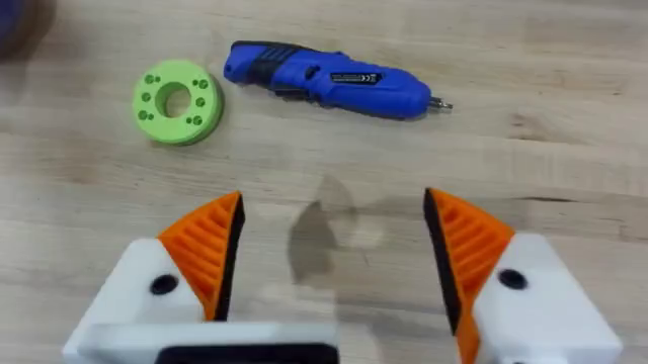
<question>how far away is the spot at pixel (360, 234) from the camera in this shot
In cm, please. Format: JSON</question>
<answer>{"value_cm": 37.0}</answer>
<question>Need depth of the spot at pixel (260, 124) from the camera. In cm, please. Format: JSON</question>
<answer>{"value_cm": 38.9}</answer>
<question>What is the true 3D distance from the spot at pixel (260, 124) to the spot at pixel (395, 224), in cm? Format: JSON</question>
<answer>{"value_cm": 17.3}</answer>
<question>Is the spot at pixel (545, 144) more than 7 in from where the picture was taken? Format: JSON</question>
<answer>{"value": true}</answer>
